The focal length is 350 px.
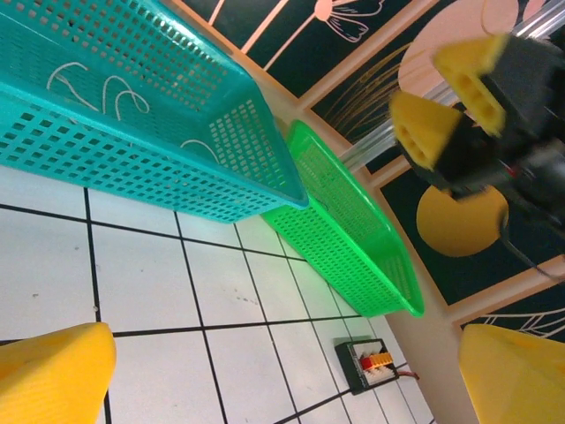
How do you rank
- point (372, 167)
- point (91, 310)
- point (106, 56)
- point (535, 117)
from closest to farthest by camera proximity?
1. point (535, 117)
2. point (91, 310)
3. point (106, 56)
4. point (372, 167)

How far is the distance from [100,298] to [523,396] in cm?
27.7

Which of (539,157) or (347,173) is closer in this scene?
(539,157)

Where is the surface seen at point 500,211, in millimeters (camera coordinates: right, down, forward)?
(442, -5, 695)

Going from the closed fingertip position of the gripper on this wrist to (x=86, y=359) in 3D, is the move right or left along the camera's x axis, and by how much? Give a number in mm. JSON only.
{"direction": "left", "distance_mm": 47}

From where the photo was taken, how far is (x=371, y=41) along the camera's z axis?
0.62 m

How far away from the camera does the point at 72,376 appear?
77 millimetres

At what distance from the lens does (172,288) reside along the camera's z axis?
33.1 cm

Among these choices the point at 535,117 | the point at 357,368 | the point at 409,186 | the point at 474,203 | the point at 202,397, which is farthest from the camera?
the point at 409,186

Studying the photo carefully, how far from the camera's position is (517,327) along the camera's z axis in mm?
649

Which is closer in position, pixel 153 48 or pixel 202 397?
pixel 202 397

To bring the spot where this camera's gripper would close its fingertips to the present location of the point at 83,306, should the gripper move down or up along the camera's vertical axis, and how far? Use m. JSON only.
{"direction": "down", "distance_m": 0.034}

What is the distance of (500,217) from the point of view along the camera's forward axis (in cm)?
69.1

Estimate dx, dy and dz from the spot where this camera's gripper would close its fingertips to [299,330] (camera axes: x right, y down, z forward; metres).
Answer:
(0.023, 0.118, 0.360)

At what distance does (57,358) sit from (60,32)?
0.43 meters

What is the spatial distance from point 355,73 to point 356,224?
0.31 meters

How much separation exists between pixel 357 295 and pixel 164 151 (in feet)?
1.40

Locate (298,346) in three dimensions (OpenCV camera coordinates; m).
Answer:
(0.022, 0.165, 0.434)

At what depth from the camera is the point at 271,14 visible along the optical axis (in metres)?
0.52

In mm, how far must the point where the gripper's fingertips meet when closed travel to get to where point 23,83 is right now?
201

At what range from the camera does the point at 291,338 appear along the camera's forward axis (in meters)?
0.43

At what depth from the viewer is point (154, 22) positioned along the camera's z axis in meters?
0.42

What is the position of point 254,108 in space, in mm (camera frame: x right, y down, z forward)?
(-38, -155, 513)

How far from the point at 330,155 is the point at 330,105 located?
0.374 ft

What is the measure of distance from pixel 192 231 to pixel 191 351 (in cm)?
13.7

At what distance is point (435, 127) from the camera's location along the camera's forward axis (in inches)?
11.23
